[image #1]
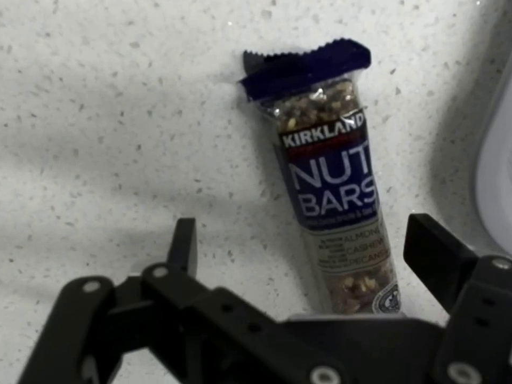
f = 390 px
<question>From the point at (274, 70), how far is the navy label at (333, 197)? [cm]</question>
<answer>5.4</answer>
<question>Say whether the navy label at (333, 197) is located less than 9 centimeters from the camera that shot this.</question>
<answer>No</answer>
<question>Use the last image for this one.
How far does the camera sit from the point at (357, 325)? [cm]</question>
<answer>9.3</answer>
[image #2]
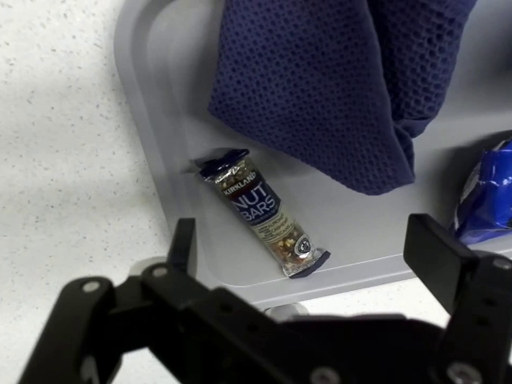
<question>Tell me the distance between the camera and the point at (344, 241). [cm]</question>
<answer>38.0</answer>
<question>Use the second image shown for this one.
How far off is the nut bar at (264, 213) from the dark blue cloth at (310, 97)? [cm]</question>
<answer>11.3</answer>
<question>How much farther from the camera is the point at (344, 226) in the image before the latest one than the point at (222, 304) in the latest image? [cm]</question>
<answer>6.8</answer>
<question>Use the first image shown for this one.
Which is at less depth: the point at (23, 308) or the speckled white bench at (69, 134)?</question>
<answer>speckled white bench at (69, 134)</answer>
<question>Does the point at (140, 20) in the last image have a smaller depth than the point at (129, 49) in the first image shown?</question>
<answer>No</answer>
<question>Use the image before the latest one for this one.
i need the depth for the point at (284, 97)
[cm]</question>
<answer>14.2</answer>
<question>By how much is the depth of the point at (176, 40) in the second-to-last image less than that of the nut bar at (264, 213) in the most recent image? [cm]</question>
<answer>18.4</answer>
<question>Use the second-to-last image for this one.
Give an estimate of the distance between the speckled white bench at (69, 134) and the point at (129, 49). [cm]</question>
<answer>4.4</answer>
